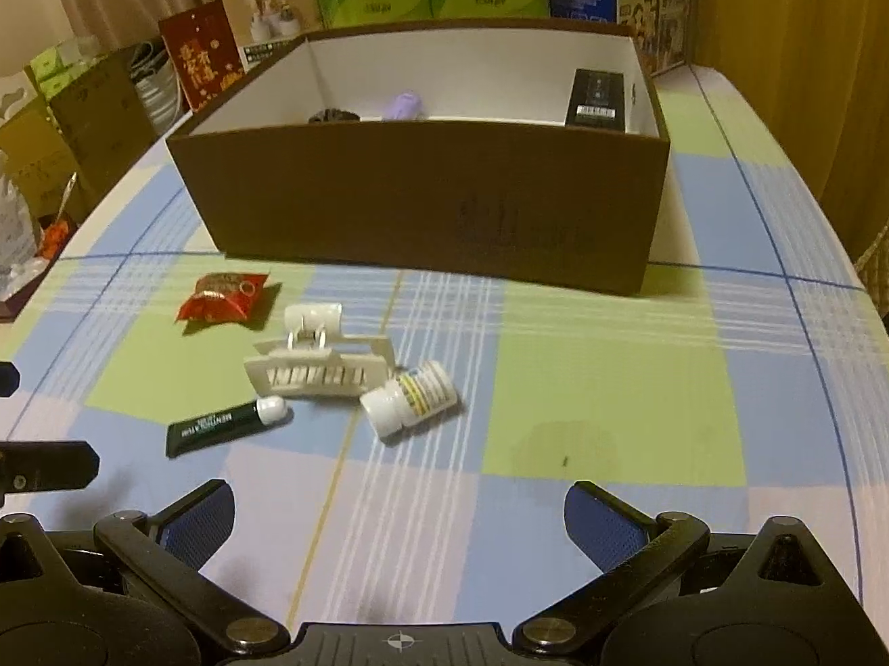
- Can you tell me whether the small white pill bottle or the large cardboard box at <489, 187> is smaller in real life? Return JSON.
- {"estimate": "small white pill bottle"}
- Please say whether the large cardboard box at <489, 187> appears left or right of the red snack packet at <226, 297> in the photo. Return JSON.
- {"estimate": "right"}
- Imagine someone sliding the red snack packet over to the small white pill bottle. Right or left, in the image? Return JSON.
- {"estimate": "right"}
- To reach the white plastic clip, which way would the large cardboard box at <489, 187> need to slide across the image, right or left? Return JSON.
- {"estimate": "left"}
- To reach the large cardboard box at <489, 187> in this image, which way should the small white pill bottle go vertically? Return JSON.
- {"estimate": "up"}
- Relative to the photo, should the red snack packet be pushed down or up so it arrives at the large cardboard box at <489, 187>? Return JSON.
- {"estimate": "up"}
